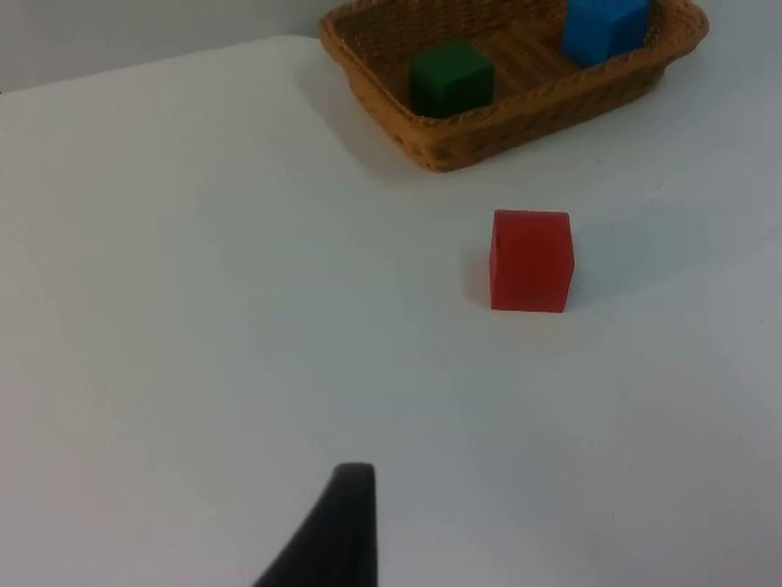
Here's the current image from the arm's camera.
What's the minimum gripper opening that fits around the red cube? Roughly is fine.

5 centimeters

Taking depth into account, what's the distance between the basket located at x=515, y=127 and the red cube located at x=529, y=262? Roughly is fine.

16 centimeters

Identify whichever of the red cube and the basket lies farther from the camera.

the basket

